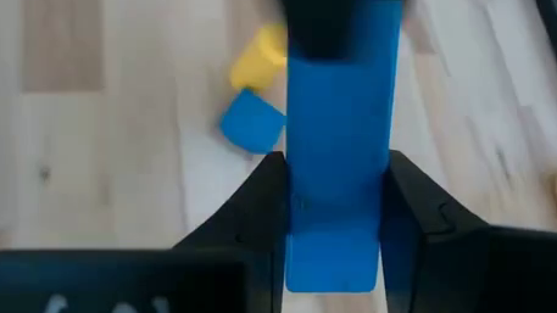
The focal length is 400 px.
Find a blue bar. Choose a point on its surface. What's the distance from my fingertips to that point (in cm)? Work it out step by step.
Where the fingertips would meet: pixel (316, 171), depth ≈ 10.9 cm
Blue bar: pixel (337, 174), depth ≈ 9.0 cm
Ahead = object depth - fingertip depth = 9.0 - 10.9 = -1.9 cm
Right of the fingertips ≈ 0.3 cm
Down from the fingertips ≈ -0.2 cm
Total distance = sqrt(ahead^2 + right^2 + down^2) = sqrt((-1.9)^2 + 0.3^2 + (-0.2)^2) = 1.9 cm
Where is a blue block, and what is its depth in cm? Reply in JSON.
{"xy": [252, 119], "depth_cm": 26.1}
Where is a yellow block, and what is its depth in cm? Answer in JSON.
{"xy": [257, 59], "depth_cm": 24.5}
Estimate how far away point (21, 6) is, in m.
0.245
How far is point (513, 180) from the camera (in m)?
0.376
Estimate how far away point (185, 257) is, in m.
0.036
